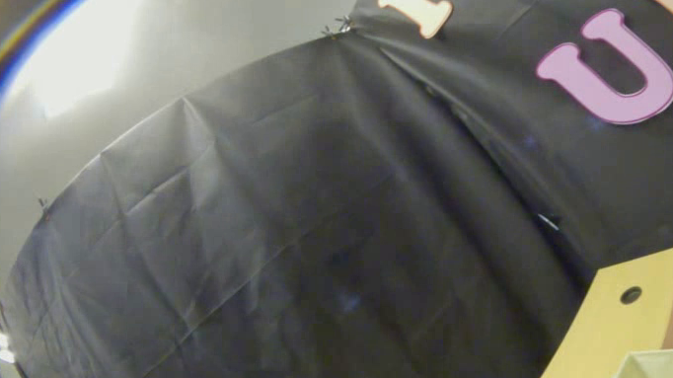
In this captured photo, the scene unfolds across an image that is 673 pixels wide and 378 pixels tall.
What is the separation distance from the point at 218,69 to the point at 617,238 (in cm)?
148.0

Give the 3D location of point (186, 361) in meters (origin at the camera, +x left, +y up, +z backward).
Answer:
(0.422, -0.430, -0.643)

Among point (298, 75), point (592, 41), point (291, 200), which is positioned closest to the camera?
point (592, 41)

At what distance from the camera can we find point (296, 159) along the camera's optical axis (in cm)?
91.4

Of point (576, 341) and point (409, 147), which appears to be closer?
point (576, 341)

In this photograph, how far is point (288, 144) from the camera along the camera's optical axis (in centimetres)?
93.5

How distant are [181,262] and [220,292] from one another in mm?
150

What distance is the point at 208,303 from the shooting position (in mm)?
722

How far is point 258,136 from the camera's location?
94.5cm

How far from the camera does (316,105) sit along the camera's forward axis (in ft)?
3.306

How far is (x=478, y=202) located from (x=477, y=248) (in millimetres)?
150

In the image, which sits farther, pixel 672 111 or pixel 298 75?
pixel 298 75

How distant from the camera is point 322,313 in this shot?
0.714 meters

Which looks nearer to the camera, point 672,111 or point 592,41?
point 672,111

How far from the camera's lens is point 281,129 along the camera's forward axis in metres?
0.958

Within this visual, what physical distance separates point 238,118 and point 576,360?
3.766 feet

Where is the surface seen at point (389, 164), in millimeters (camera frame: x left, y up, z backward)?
(-146, 82, -923)

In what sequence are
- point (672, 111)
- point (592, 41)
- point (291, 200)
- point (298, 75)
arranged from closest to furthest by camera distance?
1. point (672, 111)
2. point (592, 41)
3. point (291, 200)
4. point (298, 75)

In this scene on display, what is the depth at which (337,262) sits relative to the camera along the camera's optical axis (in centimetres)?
78.0

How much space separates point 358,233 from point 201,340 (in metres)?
0.509

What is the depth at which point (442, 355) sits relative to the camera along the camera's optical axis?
0.655 m

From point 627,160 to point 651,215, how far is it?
19.3cm

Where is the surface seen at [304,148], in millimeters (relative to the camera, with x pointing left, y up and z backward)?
(97, 134, -930)
